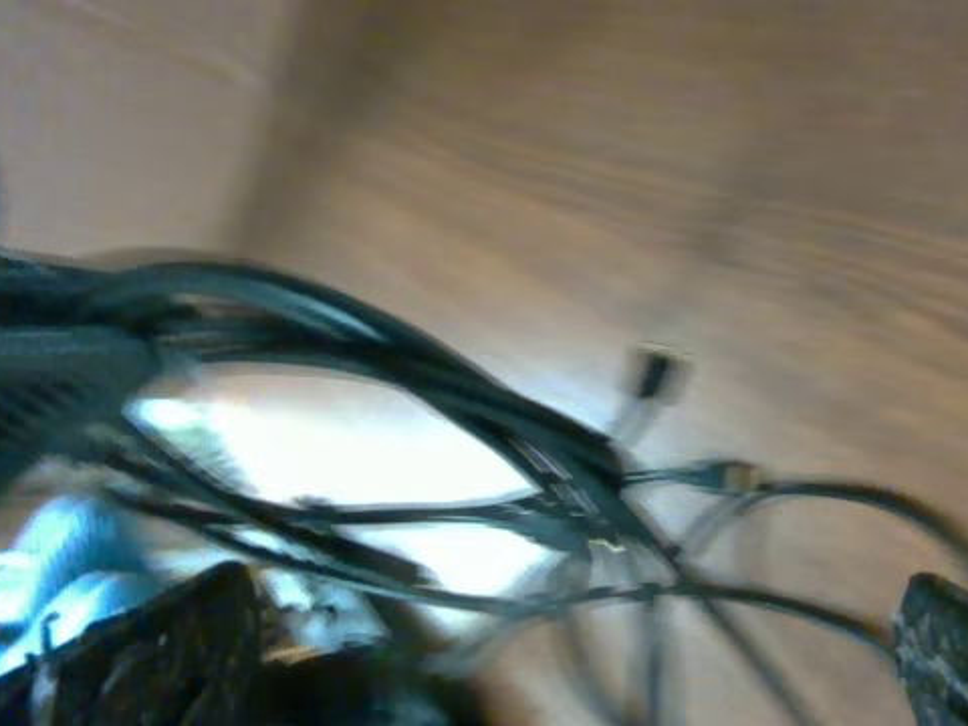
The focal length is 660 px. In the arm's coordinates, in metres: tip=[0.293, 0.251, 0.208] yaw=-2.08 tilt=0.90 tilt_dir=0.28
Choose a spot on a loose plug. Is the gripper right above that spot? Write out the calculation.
Loose plug: pixel (648, 374)
Where the gripper would land: (955, 516)
Gap right in the picture ≈ -0.145 m
Gap up in the picture ≈ 0.068 m
Picture right, in the arm's axes = (cos(yaw), sin(yaw)) = (cos(-2.08), sin(-2.08)) = (-0.487, -0.873)
Picture up, in the arm's axes = (-sin(yaw), cos(yaw)) = (0.873, -0.487)
Move = gap right * picture right + gap up * picture up = -0.145 * (-0.487, -0.873) + 0.068 * (0.873, -0.487) = (0.130, 0.093) m
Target = tip + move = (0.293, 0.251) + (0.130, 0.093) = (0.423, 0.344) m
Length of the move = sqrt(0.130^2 + 0.093^2) = 0.160 m
Lined up (within 0.02 m)? 0.160 >= 0.02, so no
